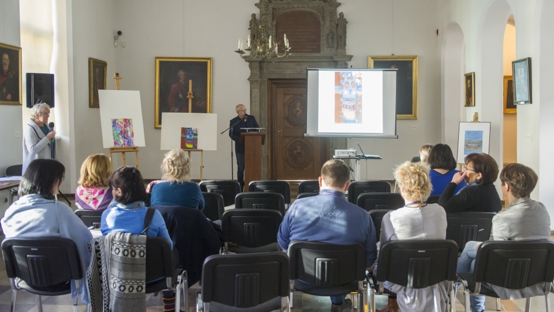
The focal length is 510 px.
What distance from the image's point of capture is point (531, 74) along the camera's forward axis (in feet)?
22.0

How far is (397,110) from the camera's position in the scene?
10867 mm

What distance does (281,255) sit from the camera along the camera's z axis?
100 inches

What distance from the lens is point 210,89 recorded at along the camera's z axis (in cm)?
1097

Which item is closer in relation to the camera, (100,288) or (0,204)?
(100,288)

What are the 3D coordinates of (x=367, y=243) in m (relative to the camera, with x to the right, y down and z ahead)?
(0.54, 0.52, 3.03)

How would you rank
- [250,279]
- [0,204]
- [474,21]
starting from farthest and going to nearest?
[474,21], [0,204], [250,279]

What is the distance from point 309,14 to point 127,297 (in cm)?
911

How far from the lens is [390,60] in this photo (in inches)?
427

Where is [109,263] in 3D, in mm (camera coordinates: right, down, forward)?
(-918, 589, 2812)

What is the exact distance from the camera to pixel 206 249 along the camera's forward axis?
340cm

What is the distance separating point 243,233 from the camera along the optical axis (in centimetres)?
380

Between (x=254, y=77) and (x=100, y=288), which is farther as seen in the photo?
(x=254, y=77)

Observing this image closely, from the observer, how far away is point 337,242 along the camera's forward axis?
9.71 feet

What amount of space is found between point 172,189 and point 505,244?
2075 millimetres

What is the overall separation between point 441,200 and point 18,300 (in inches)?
134

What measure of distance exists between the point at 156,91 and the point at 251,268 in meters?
8.98

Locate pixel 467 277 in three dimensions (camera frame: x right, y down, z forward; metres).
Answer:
(1.17, 0.75, 3.16)

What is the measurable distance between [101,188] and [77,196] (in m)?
0.23

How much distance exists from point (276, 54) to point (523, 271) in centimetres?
572

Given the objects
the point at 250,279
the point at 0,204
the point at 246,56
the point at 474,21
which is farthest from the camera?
the point at 246,56

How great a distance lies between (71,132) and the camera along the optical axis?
359 inches

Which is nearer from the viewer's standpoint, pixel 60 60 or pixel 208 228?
pixel 208 228
